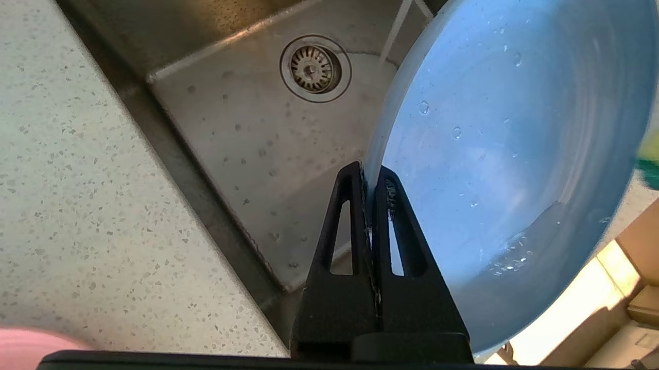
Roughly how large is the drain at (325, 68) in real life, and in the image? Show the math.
Actual size: about 12.0 cm
Edges: (280, 68), (351, 68)
Size in the image = 351 - 280 = 71 px
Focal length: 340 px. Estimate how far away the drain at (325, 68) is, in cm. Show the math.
Distance = focal length * actual size / size in the image = 340 * 12.0 / 71 = 57.5 cm
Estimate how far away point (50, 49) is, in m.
0.262
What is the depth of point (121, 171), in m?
0.260
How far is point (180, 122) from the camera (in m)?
0.468
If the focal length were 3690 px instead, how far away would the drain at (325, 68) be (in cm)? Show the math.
Distance = focal length * actual size / size in the image = 3690 * 12.0 / 71 = 623.7 cm
